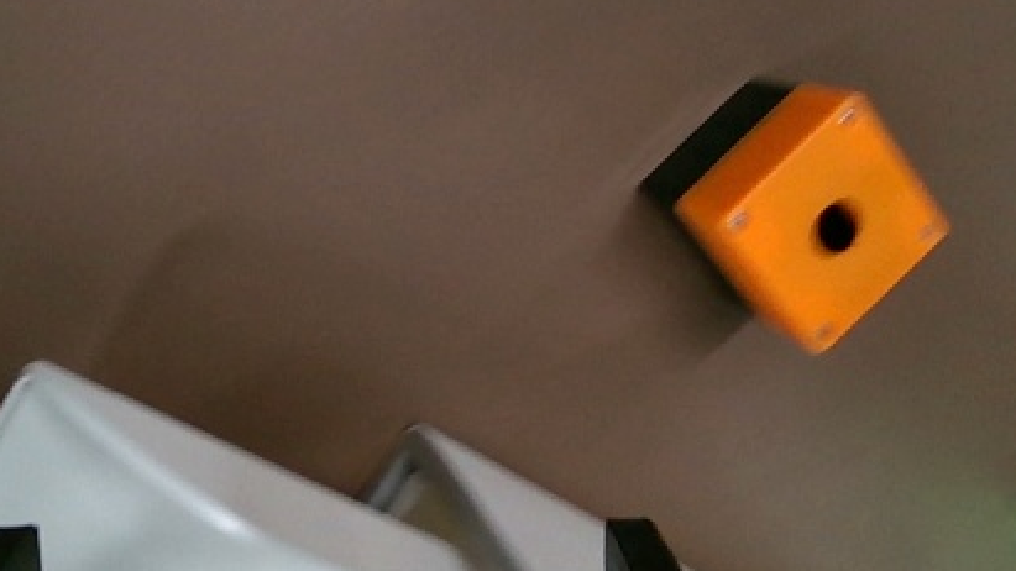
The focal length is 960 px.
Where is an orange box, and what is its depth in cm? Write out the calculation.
Position in the image: (812, 211)
Edge pixels: (737, 287), (891, 141)
Span in the image = √((891 - 737)² + (287 - 141)²) = 212 px
Actual span ≈ 8.0 cm
Depth = focal length · actual span / span in the image = 960 · 8.0 / 212 = 36.2 cm
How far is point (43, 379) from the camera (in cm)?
28.1
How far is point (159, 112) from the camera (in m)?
0.355
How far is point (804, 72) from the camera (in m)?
0.418
